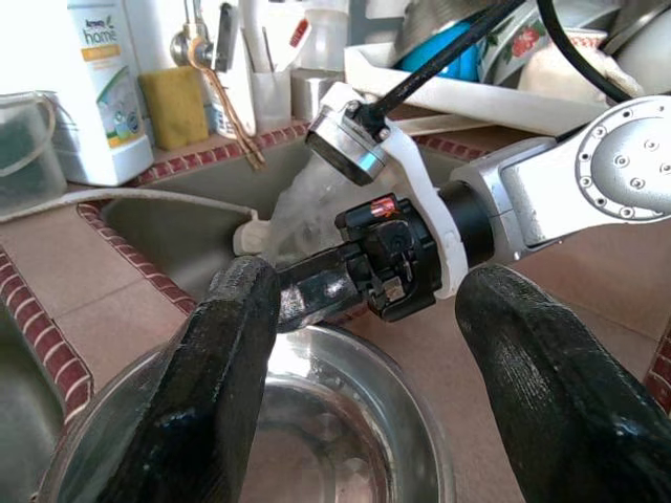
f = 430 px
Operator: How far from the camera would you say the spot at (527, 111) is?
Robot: The depth of the spot at (527, 111) is 47.7 cm.
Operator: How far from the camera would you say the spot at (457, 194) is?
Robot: The depth of the spot at (457, 194) is 21.7 cm.
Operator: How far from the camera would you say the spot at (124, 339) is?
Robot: The depth of the spot at (124, 339) is 25.2 cm.
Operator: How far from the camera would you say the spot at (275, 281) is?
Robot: The depth of the spot at (275, 281) is 10.1 cm.
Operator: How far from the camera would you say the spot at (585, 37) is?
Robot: The depth of the spot at (585, 37) is 45.6 cm.
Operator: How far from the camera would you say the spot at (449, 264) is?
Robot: The depth of the spot at (449, 264) is 19.9 cm.
